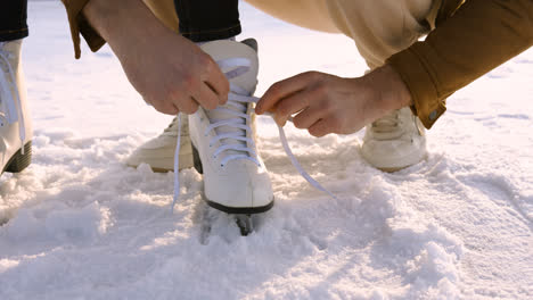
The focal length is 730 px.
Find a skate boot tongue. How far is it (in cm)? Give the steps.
Location: (237, 98)
Edges: (235, 42), (235, 158)
Size in pixels = 158 - 42 = 116 px
Actual size ≈ 16.0 cm
Distance from the camera = focal length × actual size / size in pixels = 730 × 16.0 / 116 = 100.7 cm
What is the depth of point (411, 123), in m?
1.198
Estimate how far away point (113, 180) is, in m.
1.132
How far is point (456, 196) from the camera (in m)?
1.067
